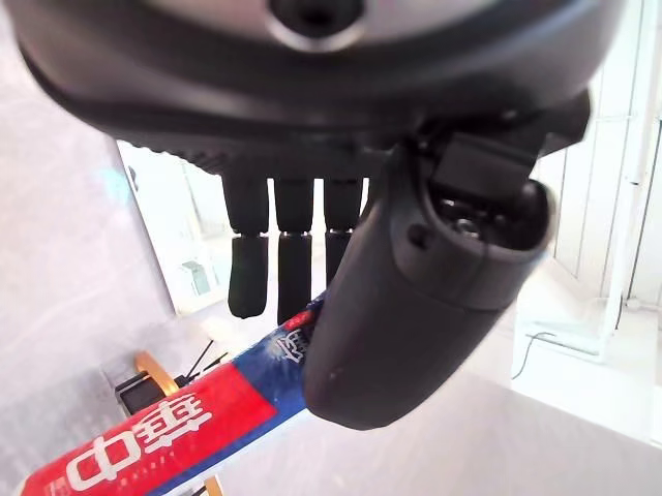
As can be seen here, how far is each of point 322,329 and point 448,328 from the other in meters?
0.036

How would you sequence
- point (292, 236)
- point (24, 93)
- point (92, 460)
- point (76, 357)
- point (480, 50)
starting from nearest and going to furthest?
1. point (480, 50)
2. point (92, 460)
3. point (292, 236)
4. point (24, 93)
5. point (76, 357)

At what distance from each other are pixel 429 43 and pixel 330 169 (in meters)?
0.067

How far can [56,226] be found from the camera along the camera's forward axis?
1.021 feet

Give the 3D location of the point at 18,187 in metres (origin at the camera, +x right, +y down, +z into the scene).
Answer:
(-0.291, -0.065, 0.285)

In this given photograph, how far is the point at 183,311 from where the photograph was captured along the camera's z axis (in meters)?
0.414

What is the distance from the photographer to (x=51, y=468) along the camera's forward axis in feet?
0.336

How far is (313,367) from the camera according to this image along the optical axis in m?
0.089

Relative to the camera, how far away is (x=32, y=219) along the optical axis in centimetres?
29.7

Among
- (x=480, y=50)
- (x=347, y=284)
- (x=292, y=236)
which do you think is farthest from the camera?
(x=292, y=236)

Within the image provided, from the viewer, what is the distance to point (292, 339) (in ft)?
0.382

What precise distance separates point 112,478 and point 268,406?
51mm

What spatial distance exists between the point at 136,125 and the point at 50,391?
42.8cm

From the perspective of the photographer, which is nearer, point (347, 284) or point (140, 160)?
point (347, 284)

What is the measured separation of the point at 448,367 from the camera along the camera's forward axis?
6.8cm

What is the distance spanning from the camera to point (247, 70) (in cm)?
4.3

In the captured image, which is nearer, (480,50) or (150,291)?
(480,50)

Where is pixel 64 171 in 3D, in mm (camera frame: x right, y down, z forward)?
(-265, -86, 307)

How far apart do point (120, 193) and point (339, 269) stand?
36.0 centimetres

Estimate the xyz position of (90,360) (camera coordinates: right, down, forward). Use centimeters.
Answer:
(-27.7, 11.8, 35.6)

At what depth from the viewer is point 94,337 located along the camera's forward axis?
353mm

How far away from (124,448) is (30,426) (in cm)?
36.6

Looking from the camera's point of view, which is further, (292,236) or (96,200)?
(96,200)
